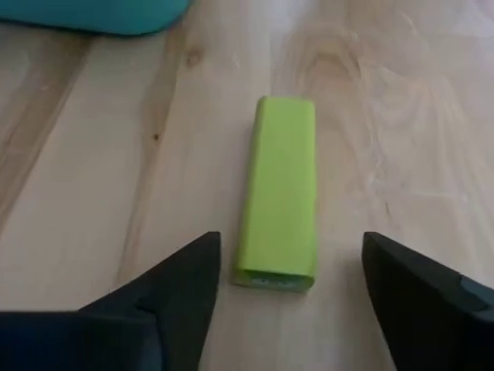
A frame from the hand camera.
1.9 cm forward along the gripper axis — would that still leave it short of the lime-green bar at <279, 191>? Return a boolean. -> False
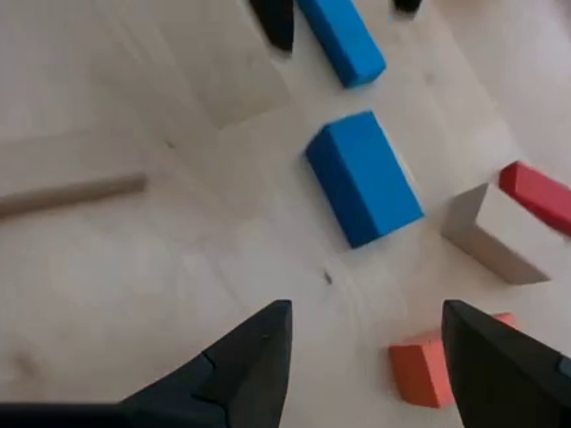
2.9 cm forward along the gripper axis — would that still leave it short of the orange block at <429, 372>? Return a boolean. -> True
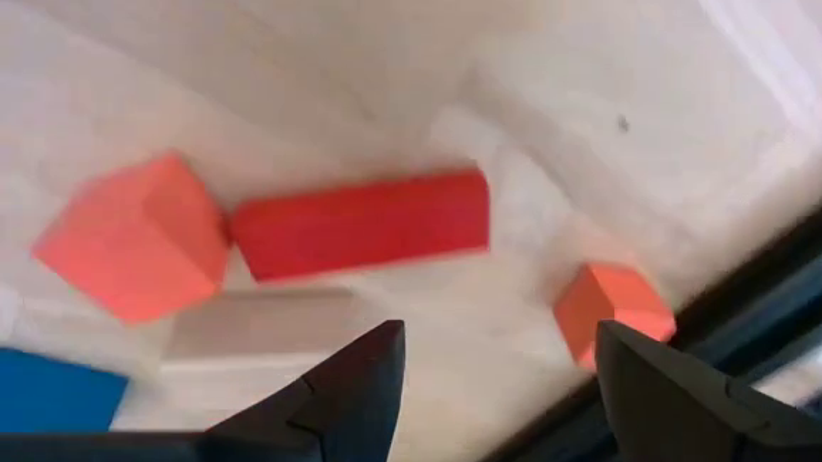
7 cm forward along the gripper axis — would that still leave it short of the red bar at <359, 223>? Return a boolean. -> False
